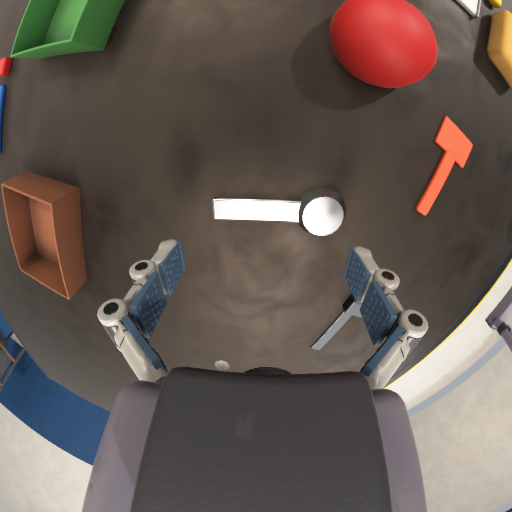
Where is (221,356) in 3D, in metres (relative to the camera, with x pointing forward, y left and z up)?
(0.308, 0.051, -0.149)

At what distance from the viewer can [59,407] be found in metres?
2.59

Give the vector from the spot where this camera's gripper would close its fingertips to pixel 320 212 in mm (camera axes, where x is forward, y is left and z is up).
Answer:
(31, -45, 35)

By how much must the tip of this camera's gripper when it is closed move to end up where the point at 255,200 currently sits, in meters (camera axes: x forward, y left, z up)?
(0.036, 0.006, 0.045)

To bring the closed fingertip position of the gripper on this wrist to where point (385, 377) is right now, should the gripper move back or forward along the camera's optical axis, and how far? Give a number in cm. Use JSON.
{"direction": "back", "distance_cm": 7.6}

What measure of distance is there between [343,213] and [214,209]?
0.11m

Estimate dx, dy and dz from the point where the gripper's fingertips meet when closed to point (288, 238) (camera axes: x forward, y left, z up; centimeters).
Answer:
(5.9, -2.3, 1.7)

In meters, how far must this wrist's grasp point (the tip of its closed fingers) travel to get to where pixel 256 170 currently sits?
0.07

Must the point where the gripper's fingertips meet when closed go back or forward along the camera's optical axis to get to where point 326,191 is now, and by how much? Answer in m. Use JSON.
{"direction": "forward", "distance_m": 0.027}

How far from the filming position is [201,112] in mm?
143

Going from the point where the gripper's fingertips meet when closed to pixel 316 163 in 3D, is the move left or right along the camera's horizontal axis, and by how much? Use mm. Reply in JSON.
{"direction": "right", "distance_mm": 42}

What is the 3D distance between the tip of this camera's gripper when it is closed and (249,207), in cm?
5.8

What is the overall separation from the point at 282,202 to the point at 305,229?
0.03 metres

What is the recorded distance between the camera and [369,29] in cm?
6.8

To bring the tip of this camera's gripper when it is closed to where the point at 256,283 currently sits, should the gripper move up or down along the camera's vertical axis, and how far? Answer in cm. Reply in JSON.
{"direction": "down", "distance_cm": 2.7}

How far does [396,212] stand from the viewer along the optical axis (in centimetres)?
17.7

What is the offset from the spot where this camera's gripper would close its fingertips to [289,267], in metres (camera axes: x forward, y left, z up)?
(0.075, -0.027, -0.010)

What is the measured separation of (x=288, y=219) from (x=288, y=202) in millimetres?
15

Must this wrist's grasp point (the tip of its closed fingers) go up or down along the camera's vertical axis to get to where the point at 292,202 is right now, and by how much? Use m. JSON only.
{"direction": "up", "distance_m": 0.044}

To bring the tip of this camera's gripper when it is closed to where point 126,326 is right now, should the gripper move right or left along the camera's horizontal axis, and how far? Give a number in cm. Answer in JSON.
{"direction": "left", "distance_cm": 5.7}
